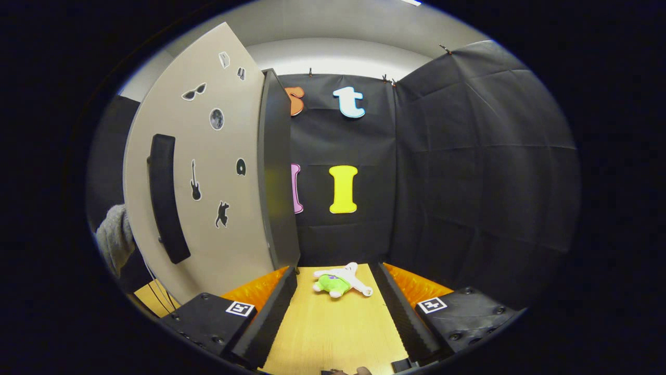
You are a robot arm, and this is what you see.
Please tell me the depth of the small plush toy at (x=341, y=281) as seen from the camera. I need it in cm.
49.6 cm

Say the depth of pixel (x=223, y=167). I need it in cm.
22.5 cm

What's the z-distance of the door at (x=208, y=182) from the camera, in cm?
18.7 cm

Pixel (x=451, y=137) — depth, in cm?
51.8 cm

